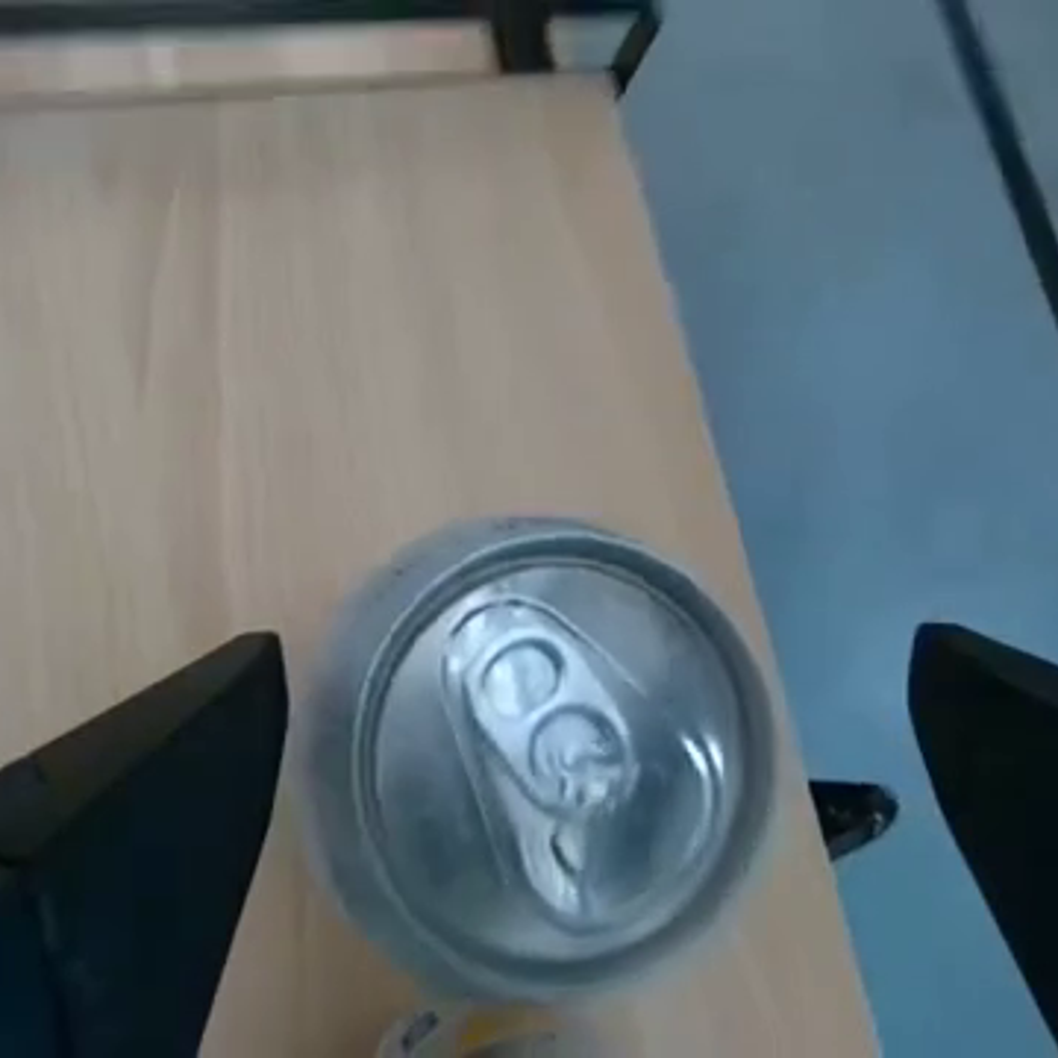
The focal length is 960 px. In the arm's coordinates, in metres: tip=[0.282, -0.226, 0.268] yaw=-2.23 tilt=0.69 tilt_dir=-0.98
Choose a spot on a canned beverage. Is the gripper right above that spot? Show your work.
Canned beverage: pixel (539, 736)
Where the gripper would land: (577, 701)
Gap right in the picture ≈ -0.005 m
Gap up in the picture ≈ -0.004 m
Picture right, in the arm's axes = (cos(yaw), sin(yaw)) = (cos(-2.23), sin(-2.23)) = (-0.612, -0.790)
Picture up, in the arm's axes = (-sin(yaw), cos(yaw)) = (0.790, -0.612)
Move = gap right · picture right + gap up · picture up = -0.005 · (-0.612, -0.790) + (-0.004) · (0.790, -0.612) = (0.000, 0.006) m
Target = tip + move = (0.282, -0.226) + (0.000, 0.006) = (0.282, -0.220) m
Length of the move = √(0.000² + 0.006²) = 0.006 m
Lined up (within 0.02 m)? 0.006 < 0.02, so yes
